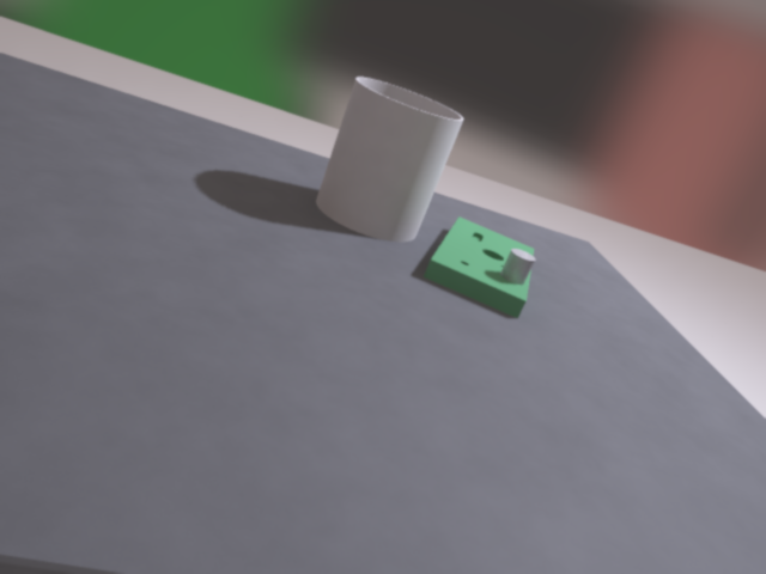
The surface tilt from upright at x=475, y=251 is 89°.
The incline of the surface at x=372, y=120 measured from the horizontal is 90°.
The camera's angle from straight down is 68°.
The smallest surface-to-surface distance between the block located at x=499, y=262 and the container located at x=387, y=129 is 1.3 inches.
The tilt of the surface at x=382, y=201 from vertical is 0°.
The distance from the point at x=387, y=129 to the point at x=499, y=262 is 7.8 inches.
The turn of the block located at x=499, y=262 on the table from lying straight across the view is 75°.
